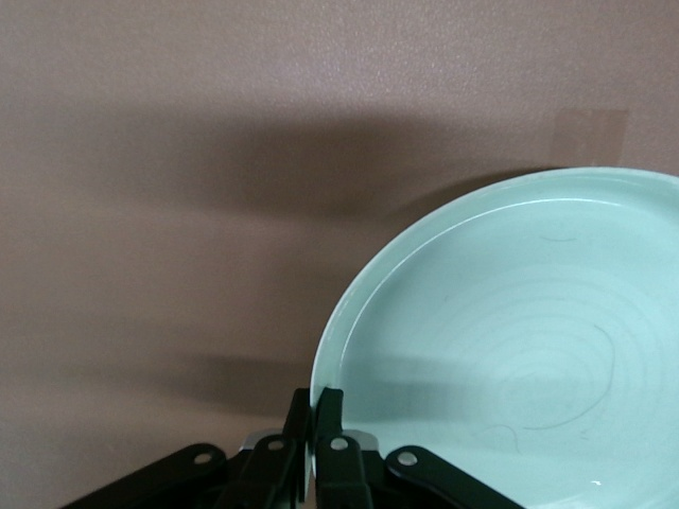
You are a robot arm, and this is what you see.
the surface at (501, 397) distance to camera	158 millimetres
the surface at (433, 23) camera range	124 millimetres
the surface at (156, 182) depth estimate	143 millimetres
the surface at (293, 180) depth estimate	142 millimetres
depth to the surface at (419, 205)	143 millimetres
viewer distance to the surface at (321, 200)	144 millimetres
